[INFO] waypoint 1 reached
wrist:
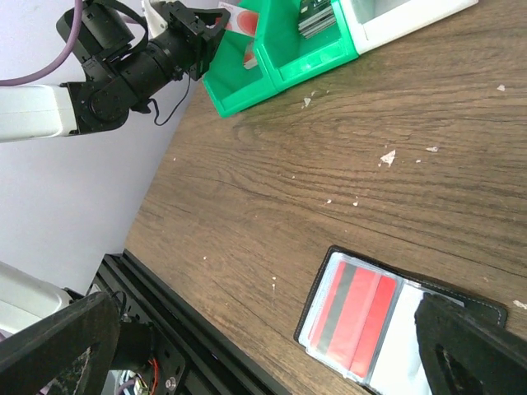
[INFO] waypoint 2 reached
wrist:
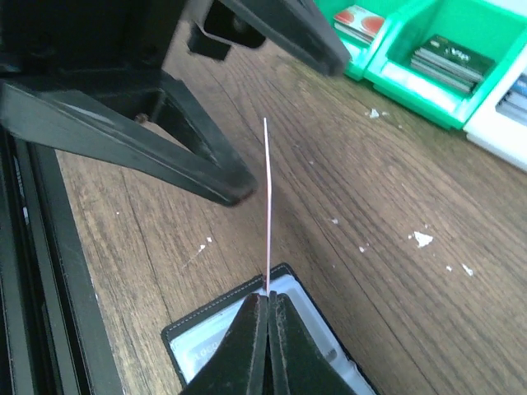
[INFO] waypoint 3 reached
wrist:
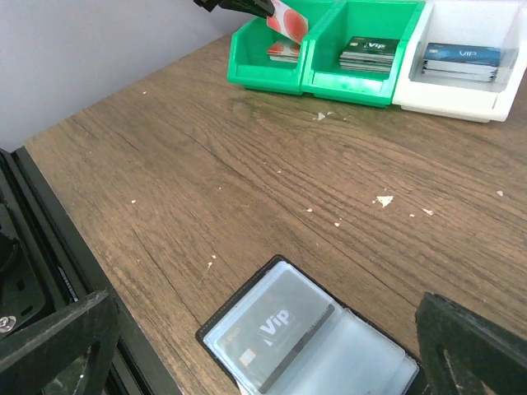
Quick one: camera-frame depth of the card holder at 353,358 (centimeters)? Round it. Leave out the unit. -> 23
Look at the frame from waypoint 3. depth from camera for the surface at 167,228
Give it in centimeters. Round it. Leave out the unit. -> 35
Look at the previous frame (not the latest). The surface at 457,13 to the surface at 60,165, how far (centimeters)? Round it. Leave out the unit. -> 51
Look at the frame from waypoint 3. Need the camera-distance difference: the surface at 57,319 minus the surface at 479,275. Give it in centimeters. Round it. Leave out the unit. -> -20
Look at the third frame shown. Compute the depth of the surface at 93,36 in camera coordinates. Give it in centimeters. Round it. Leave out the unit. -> 57
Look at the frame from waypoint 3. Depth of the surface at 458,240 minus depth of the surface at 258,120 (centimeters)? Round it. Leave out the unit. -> -17
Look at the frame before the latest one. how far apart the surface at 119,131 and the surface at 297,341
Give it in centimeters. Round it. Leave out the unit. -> 8
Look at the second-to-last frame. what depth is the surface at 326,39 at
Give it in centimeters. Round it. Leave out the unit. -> 8
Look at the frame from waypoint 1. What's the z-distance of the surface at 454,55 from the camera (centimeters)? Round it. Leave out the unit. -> 33
